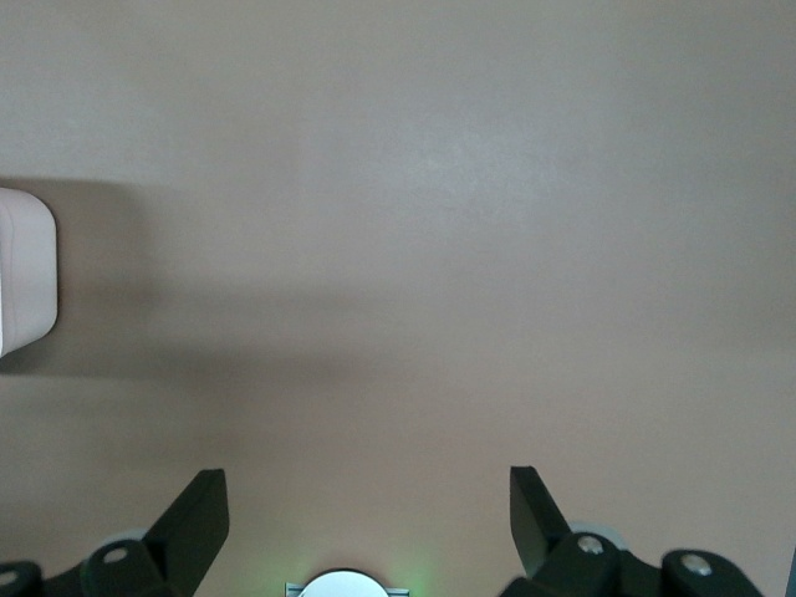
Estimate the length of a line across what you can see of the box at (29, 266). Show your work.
True span: about 18.4 cm
Opposite edges: (29, 193), (29, 343)
Span in the image = 343 - 193 = 150 px
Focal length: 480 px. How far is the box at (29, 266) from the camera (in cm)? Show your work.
Depth = focal length * true span / span in the image = 480 * 18.4 / 150 = 58.9 cm
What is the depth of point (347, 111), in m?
0.607
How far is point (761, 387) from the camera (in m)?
0.677
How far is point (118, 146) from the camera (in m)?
0.609
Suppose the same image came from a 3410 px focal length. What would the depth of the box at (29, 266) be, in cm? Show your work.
Depth = focal length * true span / span in the image = 3410 * 18.4 / 150 = 418.3 cm
